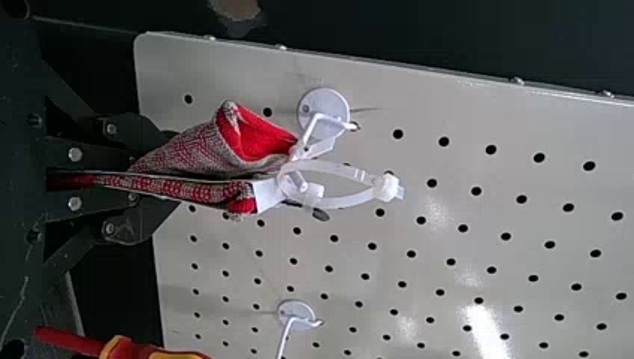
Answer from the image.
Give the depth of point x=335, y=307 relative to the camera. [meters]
0.269 meters

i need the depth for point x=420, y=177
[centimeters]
21.5 centimeters

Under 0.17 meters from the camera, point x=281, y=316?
nope

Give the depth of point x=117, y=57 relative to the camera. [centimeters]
23.1 centimeters

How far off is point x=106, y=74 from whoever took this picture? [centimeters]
23.7 centimeters

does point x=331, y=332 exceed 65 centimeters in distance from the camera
nope

